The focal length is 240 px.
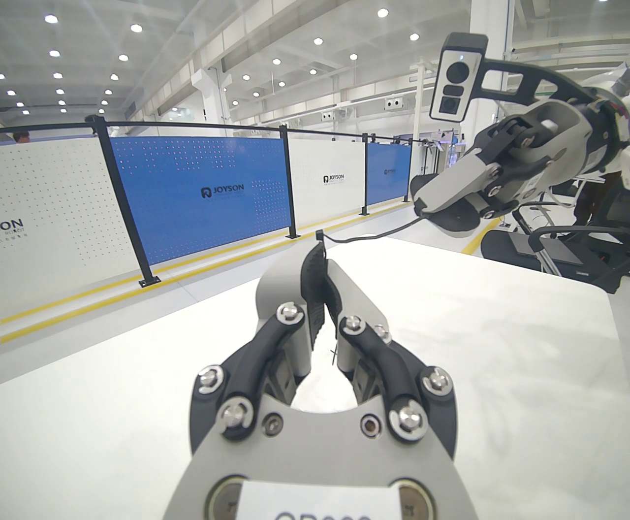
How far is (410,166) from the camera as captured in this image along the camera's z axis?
3.829m

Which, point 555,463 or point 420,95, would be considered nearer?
point 555,463

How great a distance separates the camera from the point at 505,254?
862 millimetres

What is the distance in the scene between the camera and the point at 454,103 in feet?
0.724

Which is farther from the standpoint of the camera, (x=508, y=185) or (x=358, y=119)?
(x=358, y=119)

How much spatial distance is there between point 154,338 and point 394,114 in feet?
20.441

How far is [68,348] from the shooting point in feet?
3.956

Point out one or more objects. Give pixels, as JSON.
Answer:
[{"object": "thin black plastic zip tie", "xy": [363, 239]}]

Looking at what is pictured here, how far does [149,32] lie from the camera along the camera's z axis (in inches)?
144.83

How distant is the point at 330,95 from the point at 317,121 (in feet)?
2.040

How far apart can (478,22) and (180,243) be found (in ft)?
16.034

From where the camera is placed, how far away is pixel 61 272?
145.6 cm

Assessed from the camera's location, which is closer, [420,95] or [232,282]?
[232,282]

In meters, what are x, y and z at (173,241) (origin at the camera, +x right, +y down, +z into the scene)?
(-1.178, -0.153, 1.865)

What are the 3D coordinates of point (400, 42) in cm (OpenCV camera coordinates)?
(157.8, -426.6, 436.5)

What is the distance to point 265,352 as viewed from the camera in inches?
3.11

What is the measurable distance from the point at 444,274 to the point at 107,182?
78.96 inches

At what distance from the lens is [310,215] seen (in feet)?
9.345
